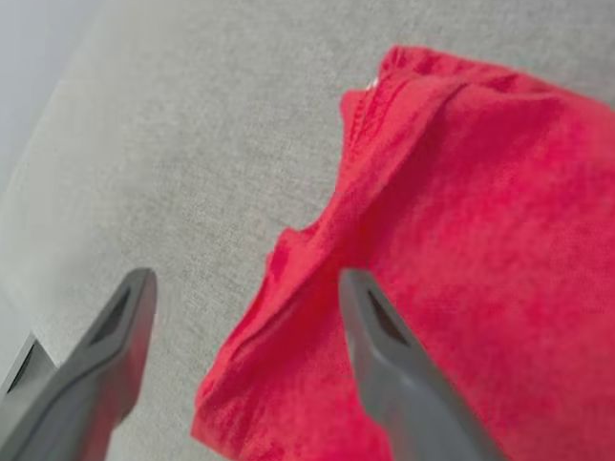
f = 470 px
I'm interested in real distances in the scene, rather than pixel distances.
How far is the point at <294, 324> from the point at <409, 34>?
13.1 cm.
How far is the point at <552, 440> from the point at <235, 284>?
13.1 cm.
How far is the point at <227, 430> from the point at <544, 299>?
10.7 cm.
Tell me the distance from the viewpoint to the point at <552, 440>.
12.6 cm.
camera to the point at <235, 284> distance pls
21.0 cm.
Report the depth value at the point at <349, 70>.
21.7 cm.
